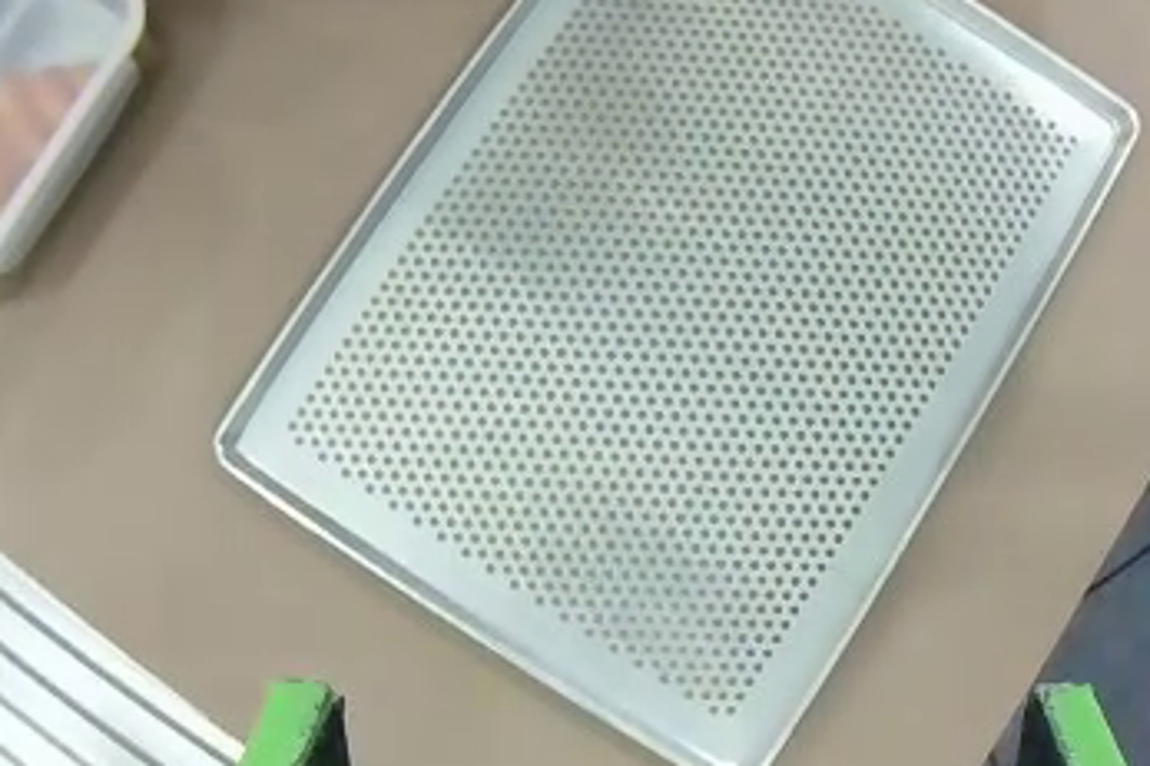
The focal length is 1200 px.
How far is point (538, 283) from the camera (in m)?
0.581
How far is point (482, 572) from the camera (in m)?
0.563
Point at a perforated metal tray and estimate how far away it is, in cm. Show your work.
Pixel: (681, 290)
Endpoints: (425, 125), (950, 467)
Size in pixels = sqrt((950 - 425)^2 + (467 - 125)^2) = 627 px
Real size: about 31.1 cm
Depth = focal length * real size / size in pixels = 1200 * 31.1 / 627 = 59.5 cm
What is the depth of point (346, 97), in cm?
58.7
